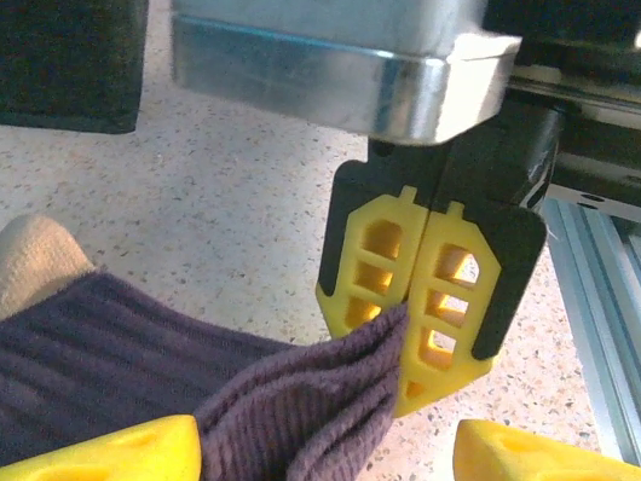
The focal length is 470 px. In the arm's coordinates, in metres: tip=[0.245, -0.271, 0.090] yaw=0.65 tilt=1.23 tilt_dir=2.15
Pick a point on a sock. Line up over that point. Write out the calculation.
Sock: at (55, 357)
Spot straight below the gripper: (310, 475)
Gap right in the image: about -0.087 m
Gap up in the image: about 0.055 m
Image right, in the arm's axes = (cos(yaw), sin(yaw)) = (cos(0.65), sin(0.65)) = (0.796, 0.605)
Image up, in the arm's axes = (-sin(yaw), cos(yaw)) = (-0.605, 0.796)
Move = gap right * image right + gap up * image up = -0.087 * (0.796, 0.605) + 0.055 * (-0.605, 0.796) = (-0.103, -0.009) m
Goal = tip + move = (0.245, -0.271) + (-0.103, -0.009) = (0.142, -0.280) m
Length of the move = sqrt((-0.103)^2 + (-0.009)^2) = 0.103 m
Lined up to begin with (within 0.02 m)? 0.103 >= 0.02, so no
